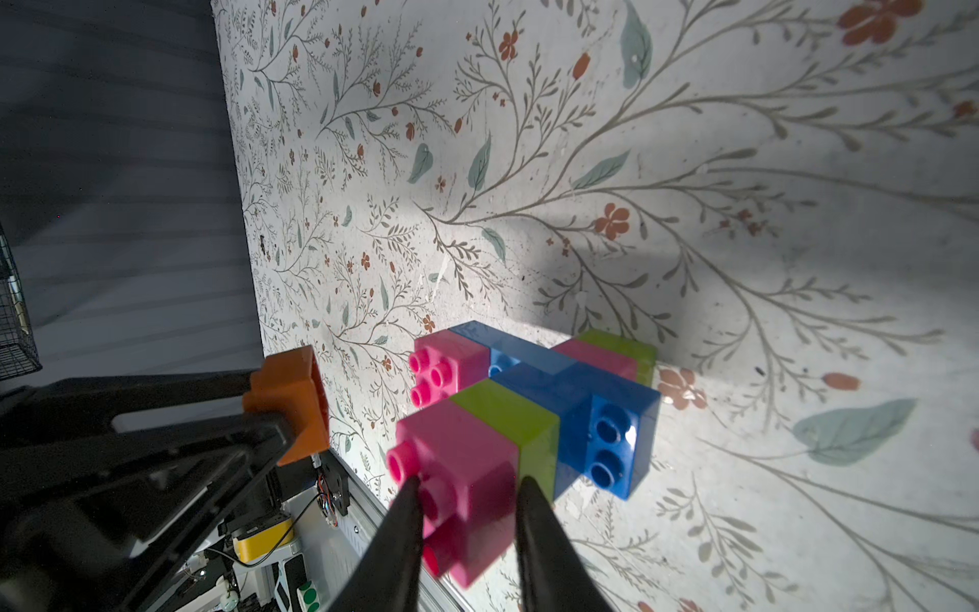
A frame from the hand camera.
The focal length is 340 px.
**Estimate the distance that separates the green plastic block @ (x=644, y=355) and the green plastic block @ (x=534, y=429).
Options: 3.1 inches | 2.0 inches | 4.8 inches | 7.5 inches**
3.1 inches

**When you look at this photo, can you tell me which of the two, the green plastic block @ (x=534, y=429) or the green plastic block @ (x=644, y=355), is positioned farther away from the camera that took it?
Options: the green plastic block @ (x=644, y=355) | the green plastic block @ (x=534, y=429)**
the green plastic block @ (x=644, y=355)

